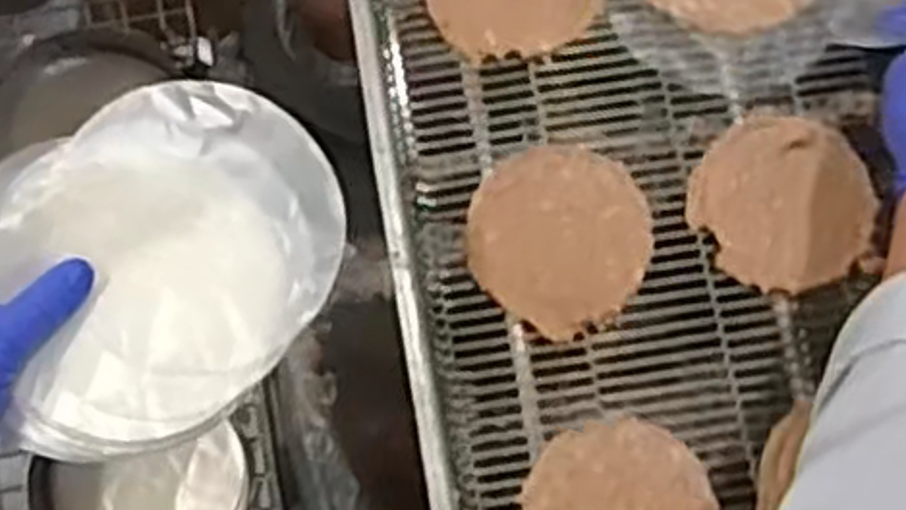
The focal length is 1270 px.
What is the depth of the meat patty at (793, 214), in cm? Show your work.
Edge pixels: (685, 202), (879, 202)
Actual size ≈ 9.6 cm
Size in the image = 879 - 685 = 194 px
Distance from the camera = focal length · actual size / size in the image = 1270 · 9.6 / 194 = 62.8 cm
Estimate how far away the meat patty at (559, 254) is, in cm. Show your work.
Edge pixels: (559, 144), (559, 342)
Actual size ≈ 9.7 cm
Size in the image = 342 - 144 = 198 px
Distance from the camera = focal length · actual size / size in the image = 1270 · 9.7 / 198 = 62.2 cm
